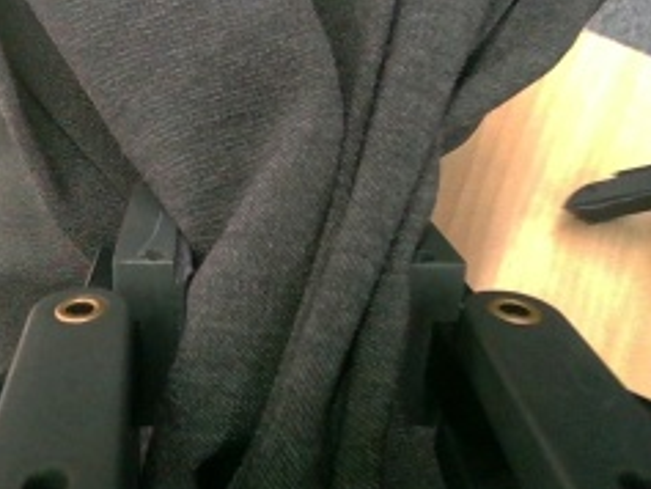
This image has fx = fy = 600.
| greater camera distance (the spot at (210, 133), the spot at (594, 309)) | The spot at (594, 309) |
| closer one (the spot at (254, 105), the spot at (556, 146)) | The spot at (254, 105) |
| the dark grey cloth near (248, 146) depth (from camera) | 9 cm |
